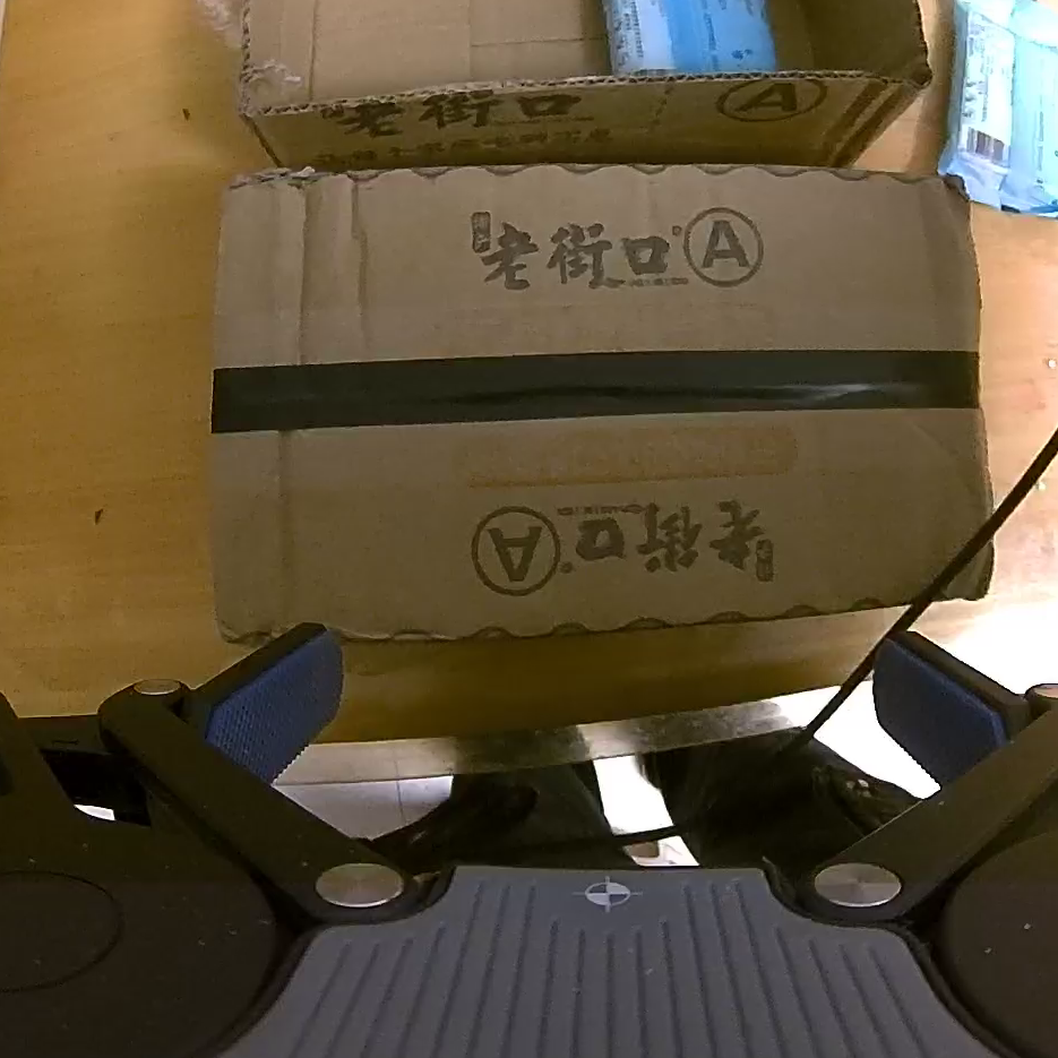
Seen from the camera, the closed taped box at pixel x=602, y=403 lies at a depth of 22.8 centimetres.
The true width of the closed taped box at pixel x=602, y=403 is 12.9 centimetres.
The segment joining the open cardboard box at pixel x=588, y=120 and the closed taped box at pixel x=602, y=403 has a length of 10.6 centimetres.
